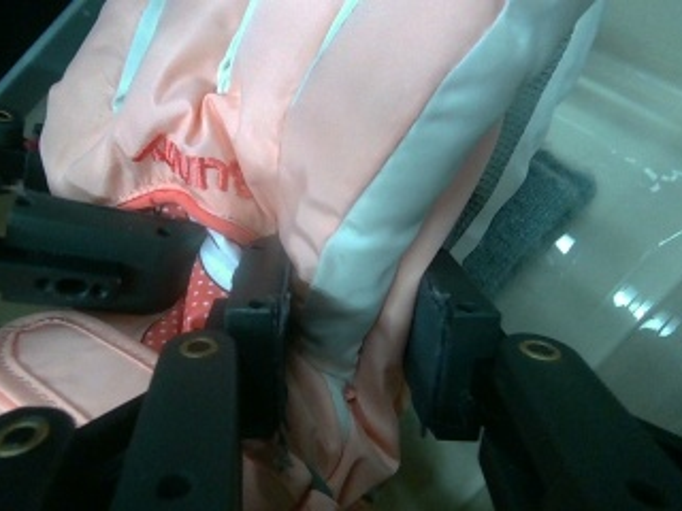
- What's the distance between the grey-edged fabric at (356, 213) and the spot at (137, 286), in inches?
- about 1.7 in
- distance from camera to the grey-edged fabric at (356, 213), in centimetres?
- about 7.3 cm
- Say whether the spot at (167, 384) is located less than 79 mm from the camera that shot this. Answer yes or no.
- yes
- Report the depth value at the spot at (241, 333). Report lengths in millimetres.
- about 70 mm
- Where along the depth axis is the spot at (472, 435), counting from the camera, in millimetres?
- about 81 mm
